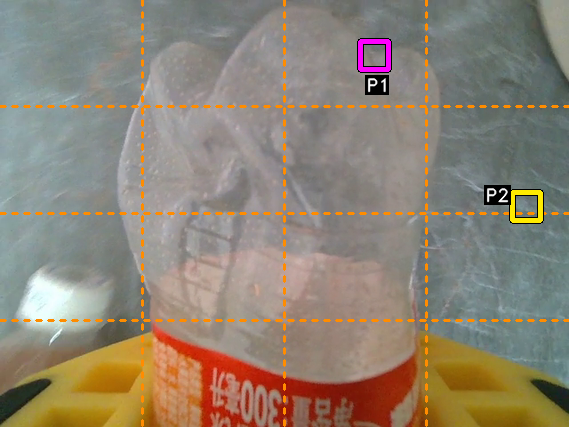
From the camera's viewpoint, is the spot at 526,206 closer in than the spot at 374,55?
Yes.
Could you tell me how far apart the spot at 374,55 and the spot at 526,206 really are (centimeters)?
8.5 cm.
